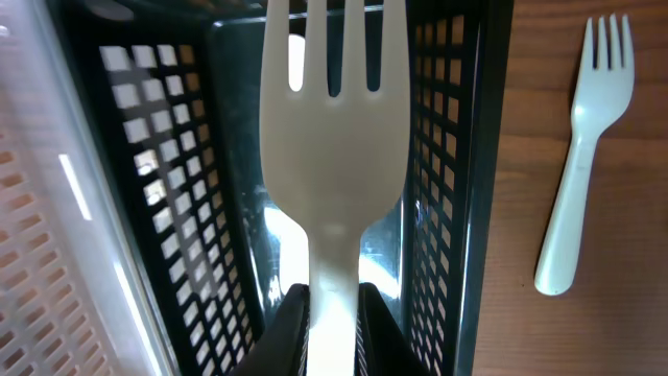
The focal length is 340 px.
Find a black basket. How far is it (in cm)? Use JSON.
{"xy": [168, 88], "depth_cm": 13.9}
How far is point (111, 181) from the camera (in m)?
0.109
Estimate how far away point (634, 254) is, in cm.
20.7
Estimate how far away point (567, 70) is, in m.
0.170
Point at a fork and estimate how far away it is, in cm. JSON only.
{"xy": [603, 89], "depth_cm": 16.3}
